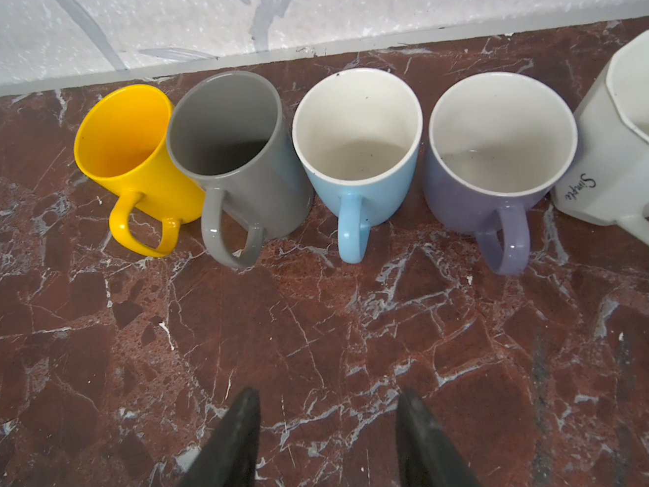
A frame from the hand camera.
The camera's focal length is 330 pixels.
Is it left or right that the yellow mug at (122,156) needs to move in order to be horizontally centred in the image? right
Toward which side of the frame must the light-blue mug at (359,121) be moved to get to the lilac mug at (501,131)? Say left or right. right
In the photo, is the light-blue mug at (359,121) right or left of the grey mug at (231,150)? right
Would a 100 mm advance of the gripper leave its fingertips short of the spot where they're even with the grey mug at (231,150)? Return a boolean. true
